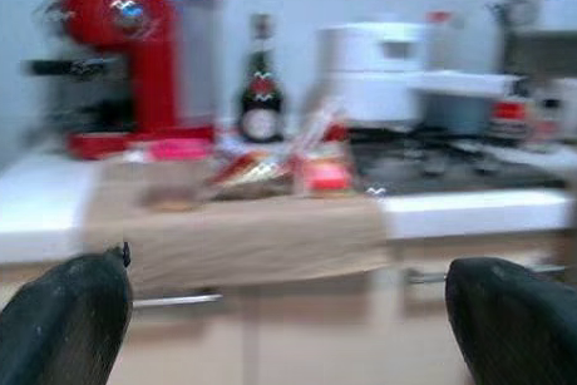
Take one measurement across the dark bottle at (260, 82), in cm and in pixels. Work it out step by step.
Physical span: about 23.8 cm
Edge pixels: (260, 14), (260, 142)
Span in the image = 142 - 14 = 128 px
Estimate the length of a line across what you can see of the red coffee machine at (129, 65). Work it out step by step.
Physical span: about 31.3 cm
Edge pixels: (30, 65), (213, 65)
Span in the image = 213 - 30 = 183 px
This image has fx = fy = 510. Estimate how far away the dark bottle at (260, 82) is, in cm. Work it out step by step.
Depth = focal length * physical span / span in the image = 510 * 23.8 / 128 = 94.8 cm
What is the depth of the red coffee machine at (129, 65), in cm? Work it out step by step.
Depth = focal length * physical span / span in the image = 510 * 31.3 / 183 = 87.2 cm
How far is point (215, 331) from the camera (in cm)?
60.4
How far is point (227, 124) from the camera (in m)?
1.063
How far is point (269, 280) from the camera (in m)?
0.565
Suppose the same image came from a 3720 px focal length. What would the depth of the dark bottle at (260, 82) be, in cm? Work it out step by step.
Depth = focal length * physical span / span in the image = 3720 * 23.8 / 128 = 691.7 cm
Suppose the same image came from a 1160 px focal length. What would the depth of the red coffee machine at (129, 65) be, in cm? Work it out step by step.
Depth = focal length * physical span / span in the image = 1160 * 31.3 / 183 = 198.4 cm
